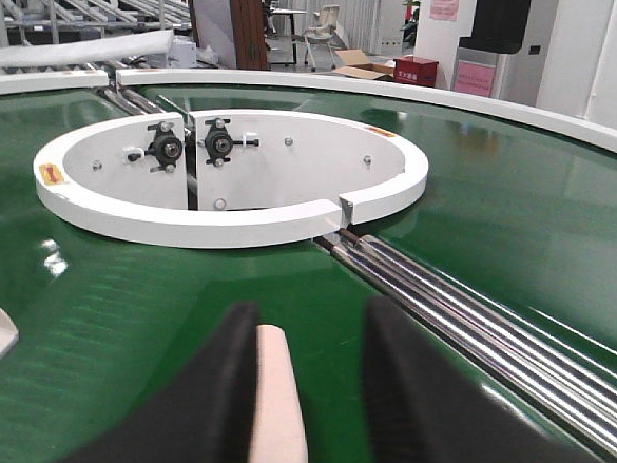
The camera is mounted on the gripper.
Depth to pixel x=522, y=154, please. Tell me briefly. The camera is 1.123 m from pixel x=522, y=154.
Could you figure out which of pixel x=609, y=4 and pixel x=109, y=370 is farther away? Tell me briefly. Farther: pixel x=609, y=4
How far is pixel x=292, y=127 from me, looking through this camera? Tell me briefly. Estimated at 1.157 m.
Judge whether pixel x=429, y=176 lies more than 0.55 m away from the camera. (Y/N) Y
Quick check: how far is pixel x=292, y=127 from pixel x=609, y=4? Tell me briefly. About 2.934 m apart.
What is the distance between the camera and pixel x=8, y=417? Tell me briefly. Estimated at 0.402 m.
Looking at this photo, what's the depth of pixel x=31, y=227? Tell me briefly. Pixel x=31, y=227 sits about 0.675 m away.
